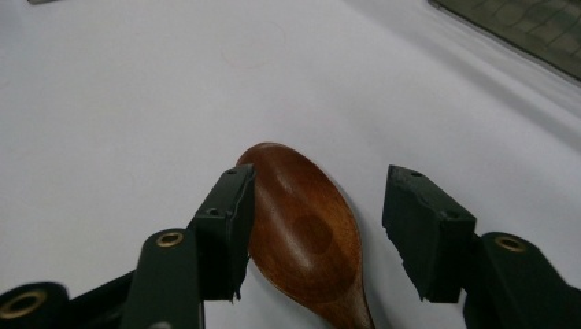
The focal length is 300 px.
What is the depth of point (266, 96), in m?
0.155
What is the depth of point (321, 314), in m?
0.085
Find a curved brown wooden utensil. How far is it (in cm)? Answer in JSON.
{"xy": [306, 243], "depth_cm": 9.1}
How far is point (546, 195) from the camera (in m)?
0.112
